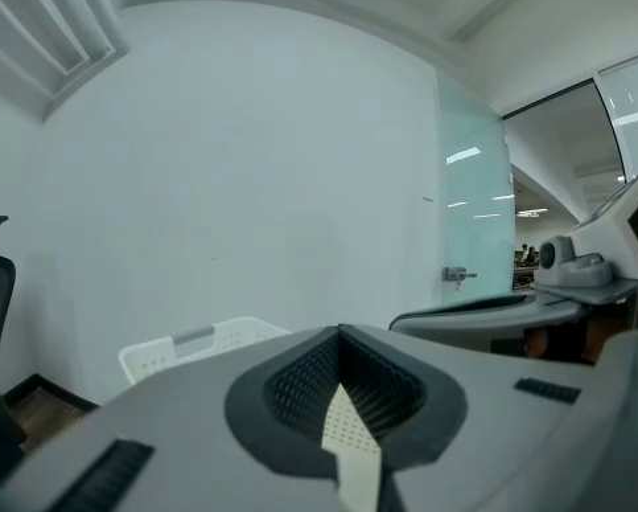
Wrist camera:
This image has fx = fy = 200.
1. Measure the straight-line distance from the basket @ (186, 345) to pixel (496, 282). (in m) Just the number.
1.71
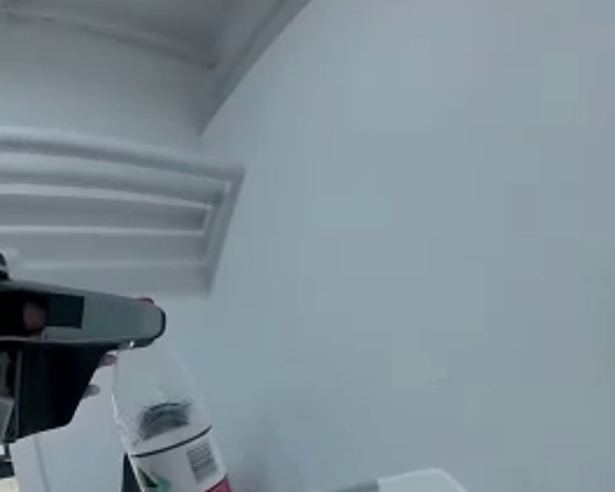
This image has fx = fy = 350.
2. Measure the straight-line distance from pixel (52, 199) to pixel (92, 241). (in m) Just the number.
0.27
